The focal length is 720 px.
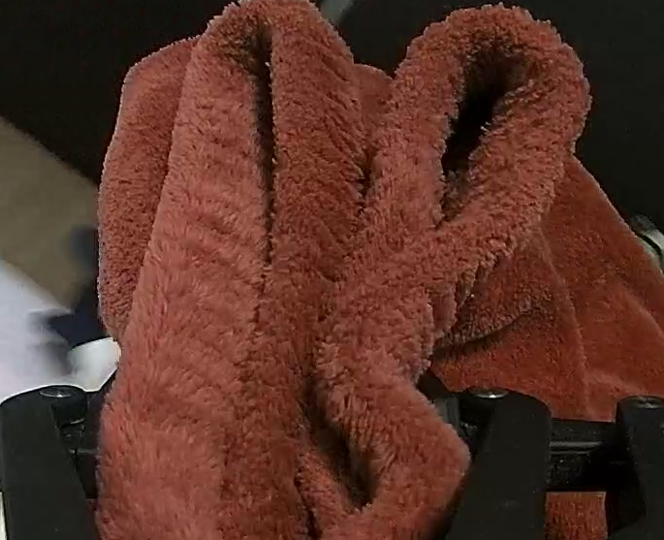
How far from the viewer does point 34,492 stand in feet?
0.244

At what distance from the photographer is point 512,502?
0.254ft

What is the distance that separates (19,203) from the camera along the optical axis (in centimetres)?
122.5

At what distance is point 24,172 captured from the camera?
1.288 meters

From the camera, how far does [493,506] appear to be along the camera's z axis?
0.077 m

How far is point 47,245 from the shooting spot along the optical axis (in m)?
1.211

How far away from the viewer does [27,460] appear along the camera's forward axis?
80mm

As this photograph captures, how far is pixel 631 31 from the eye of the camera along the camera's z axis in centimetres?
103.8
